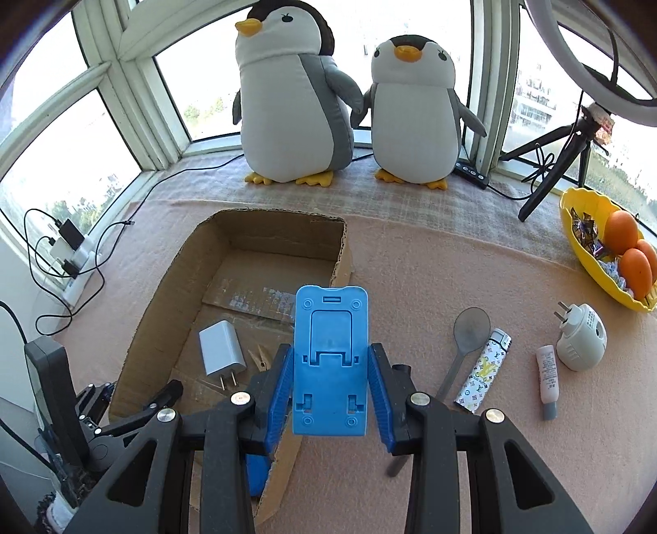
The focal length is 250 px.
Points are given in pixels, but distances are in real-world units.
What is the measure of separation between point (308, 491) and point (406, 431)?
160mm

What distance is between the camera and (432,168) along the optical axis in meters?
0.291

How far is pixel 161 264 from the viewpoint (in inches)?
12.56

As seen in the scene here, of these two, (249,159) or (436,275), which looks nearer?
(436,275)

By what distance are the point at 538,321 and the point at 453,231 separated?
14.6cm

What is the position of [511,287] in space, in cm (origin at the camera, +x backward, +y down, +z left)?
(-22.3, 0.3, -19.6)

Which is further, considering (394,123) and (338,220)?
(394,123)

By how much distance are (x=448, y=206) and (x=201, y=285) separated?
12.65 inches

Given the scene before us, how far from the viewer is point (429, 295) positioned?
23.4 centimetres

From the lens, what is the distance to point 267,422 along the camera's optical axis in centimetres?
6.7

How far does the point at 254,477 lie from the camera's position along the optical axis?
0.488ft

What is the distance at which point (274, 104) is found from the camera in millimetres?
265

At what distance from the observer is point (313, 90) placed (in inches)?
9.82

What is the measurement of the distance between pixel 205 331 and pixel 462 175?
15.81 inches

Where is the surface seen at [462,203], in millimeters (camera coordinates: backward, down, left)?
(-298, -110, -180)

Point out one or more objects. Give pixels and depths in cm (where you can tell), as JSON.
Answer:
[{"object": "patterned lighter", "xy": [485, 376], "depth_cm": 17.6}, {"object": "tripod", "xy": [558, 166]}, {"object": "open cardboard box", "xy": [173, 284], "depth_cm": 22.6}, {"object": "small tube", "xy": [548, 380]}, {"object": "blue plastic phone stand", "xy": [331, 362], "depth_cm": 11.0}, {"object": "grey spoon", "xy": [468, 341], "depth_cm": 19.8}]

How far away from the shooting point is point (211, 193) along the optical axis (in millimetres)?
394

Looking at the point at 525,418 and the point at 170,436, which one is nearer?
the point at 170,436
